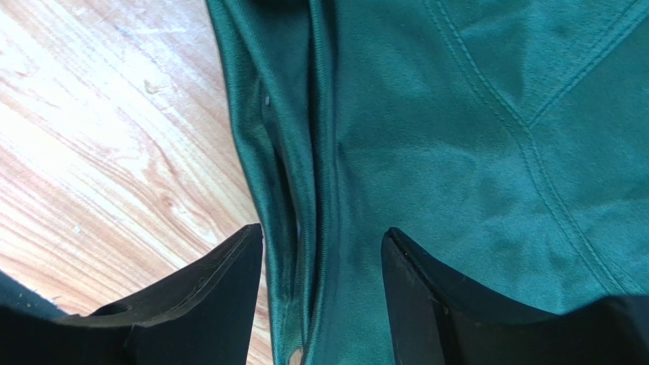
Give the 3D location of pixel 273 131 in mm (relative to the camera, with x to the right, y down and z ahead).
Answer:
(-21, -21, 165)

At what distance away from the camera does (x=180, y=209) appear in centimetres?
17.4

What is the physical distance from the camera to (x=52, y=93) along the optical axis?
0.512 ft

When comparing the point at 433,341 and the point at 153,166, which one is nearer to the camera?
the point at 433,341

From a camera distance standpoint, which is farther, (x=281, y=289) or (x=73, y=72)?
(x=281, y=289)

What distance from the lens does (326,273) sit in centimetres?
18.2

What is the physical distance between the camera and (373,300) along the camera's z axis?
193mm

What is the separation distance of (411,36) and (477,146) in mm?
56

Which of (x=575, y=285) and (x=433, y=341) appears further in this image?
(x=575, y=285)

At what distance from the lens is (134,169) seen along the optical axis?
0.548 feet

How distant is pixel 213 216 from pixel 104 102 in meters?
0.064

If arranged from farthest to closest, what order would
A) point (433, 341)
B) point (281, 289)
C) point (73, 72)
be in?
point (281, 289) → point (73, 72) → point (433, 341)

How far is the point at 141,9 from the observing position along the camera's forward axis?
151 millimetres

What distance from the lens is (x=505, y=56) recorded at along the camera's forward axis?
6.50 inches

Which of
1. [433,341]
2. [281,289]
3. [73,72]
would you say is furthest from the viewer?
[281,289]

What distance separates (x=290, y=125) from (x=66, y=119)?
9.0 cm

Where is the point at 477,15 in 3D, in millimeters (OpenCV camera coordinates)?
(61, -66, 160)

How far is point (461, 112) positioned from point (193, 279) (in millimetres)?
130

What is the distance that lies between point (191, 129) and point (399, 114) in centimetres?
8.7

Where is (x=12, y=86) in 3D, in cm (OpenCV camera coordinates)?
(-12.2, -3.8, 15.4)

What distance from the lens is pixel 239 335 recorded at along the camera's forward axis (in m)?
0.111

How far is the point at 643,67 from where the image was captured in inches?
6.83

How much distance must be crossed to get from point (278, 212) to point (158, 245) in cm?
5.6
